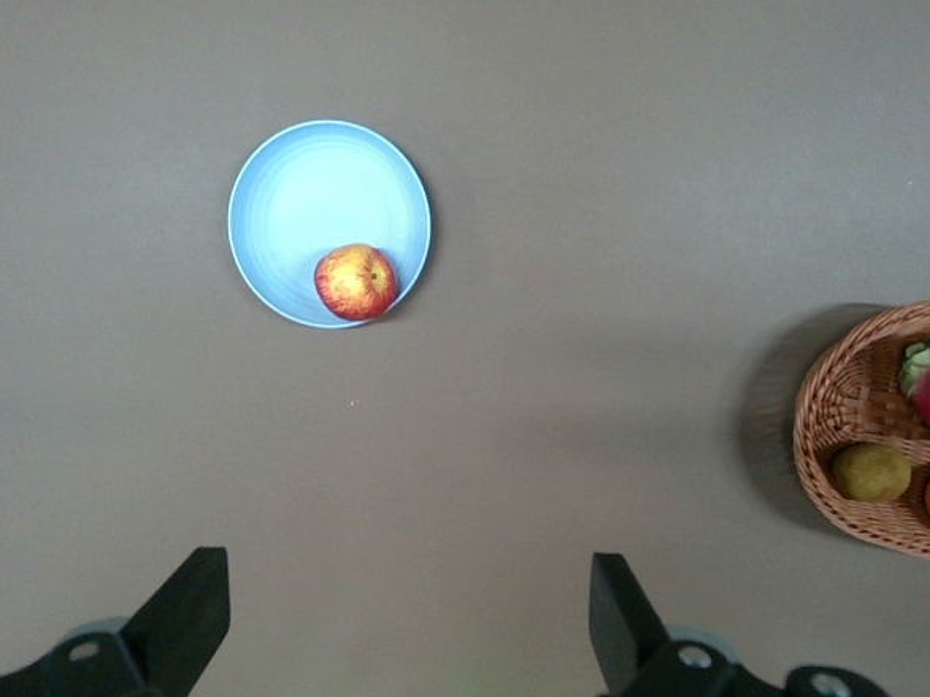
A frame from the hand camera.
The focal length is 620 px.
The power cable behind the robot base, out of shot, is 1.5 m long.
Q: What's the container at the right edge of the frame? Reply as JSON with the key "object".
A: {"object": "wicker basket"}
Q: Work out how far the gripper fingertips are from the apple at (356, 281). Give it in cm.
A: 43.5
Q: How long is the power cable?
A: 1.5 m
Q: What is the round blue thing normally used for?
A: serving or holding food
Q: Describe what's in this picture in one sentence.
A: A gripper's two dark fingers reach in over a plain grey-brown surface, with a red and yellow apple on a light blue plate and a wicker basket of fruit at the right edge.
